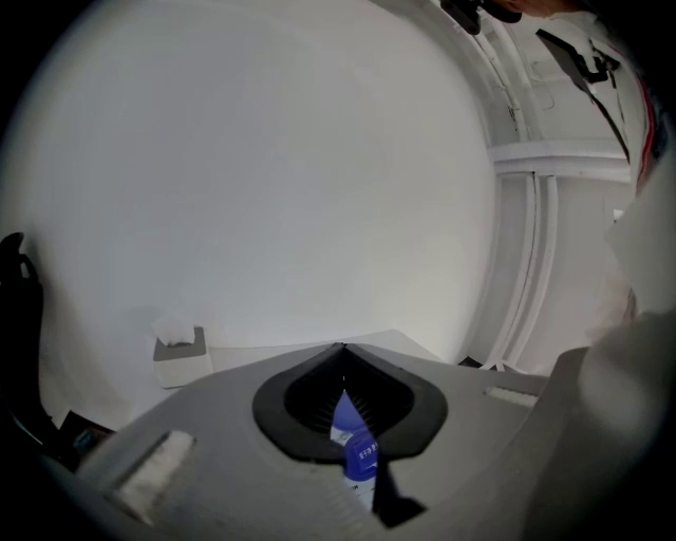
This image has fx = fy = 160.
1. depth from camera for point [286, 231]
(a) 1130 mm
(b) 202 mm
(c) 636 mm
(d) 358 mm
d
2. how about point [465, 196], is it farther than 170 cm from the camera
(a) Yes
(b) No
b
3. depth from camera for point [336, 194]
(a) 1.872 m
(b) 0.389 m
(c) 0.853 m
b
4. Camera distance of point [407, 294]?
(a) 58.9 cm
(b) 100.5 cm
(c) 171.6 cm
a
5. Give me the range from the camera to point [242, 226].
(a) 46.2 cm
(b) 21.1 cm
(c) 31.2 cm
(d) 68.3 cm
c
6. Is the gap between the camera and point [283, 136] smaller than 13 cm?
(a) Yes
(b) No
b
